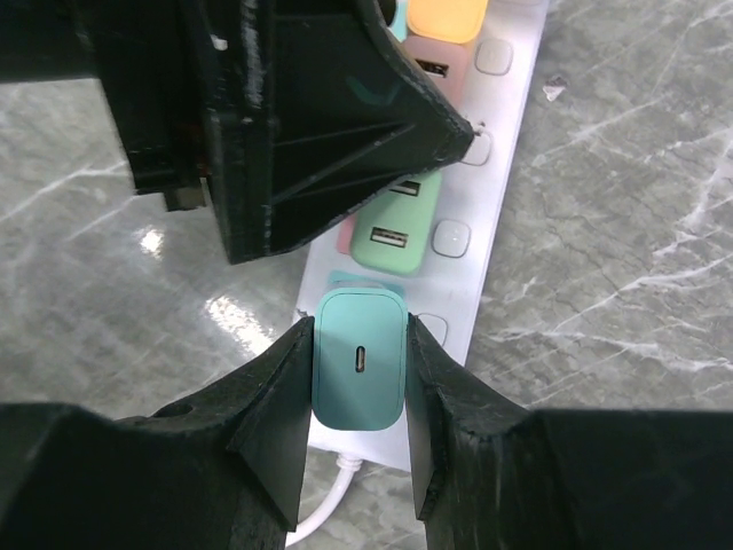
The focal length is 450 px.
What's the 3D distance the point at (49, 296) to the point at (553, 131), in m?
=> 0.278 m
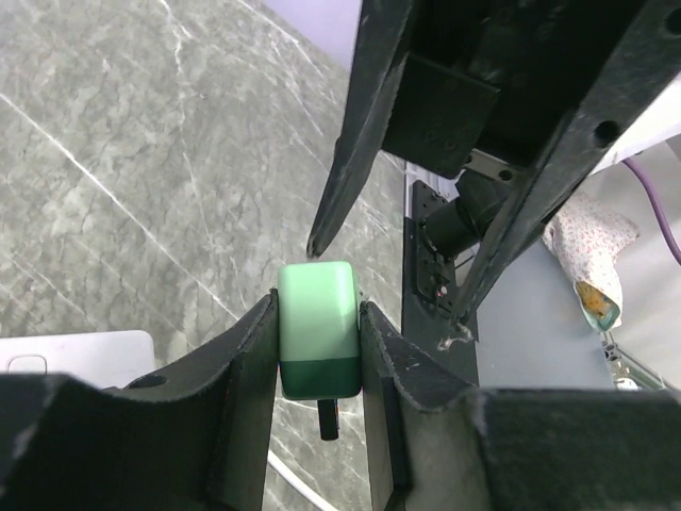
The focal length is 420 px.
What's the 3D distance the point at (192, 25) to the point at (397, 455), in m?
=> 0.516 m
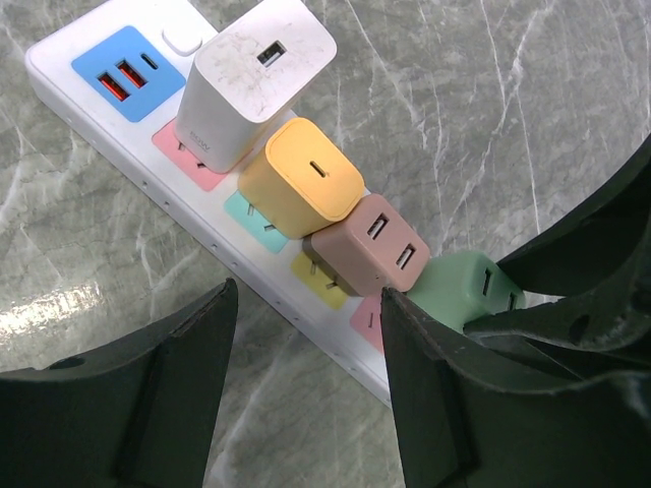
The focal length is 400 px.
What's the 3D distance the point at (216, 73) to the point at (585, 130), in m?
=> 0.388 m
